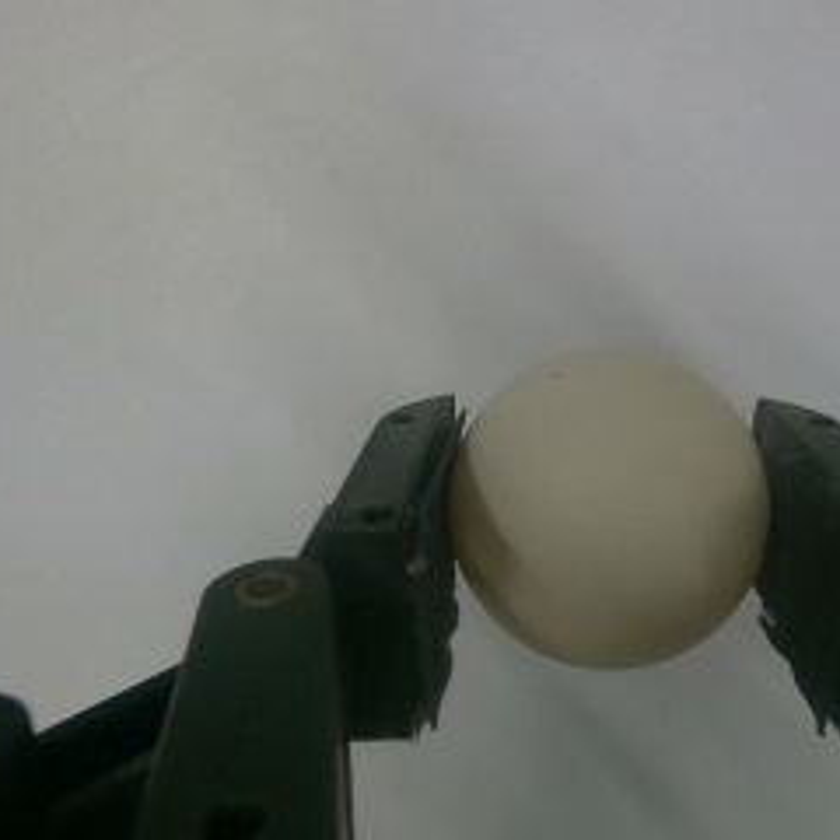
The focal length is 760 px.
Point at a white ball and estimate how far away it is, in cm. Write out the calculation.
Position in the image: (607, 481)
Edge pixels: (453, 509), (768, 509)
Size in the image = 768 - 453 = 315 px
Actual size ~ 3.8 cm
Distance from the camera = focal length * actual size / size in the image = 760 * 3.8 / 315 = 9.2 cm
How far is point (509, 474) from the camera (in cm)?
8.8
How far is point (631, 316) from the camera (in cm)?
19.9
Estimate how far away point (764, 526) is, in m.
0.092
